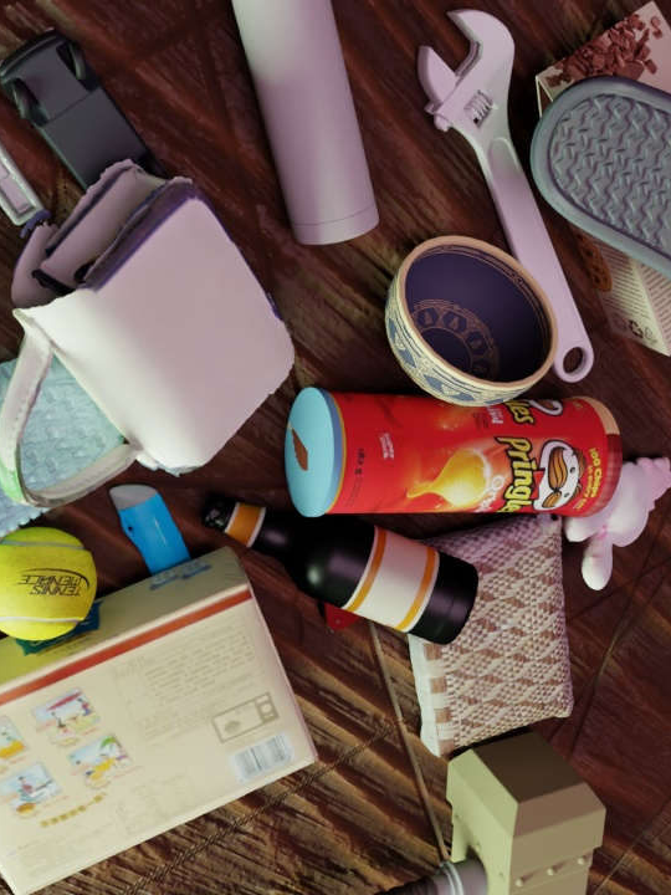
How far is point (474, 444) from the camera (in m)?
0.718
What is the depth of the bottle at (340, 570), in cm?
74.7
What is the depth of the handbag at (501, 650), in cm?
85.7
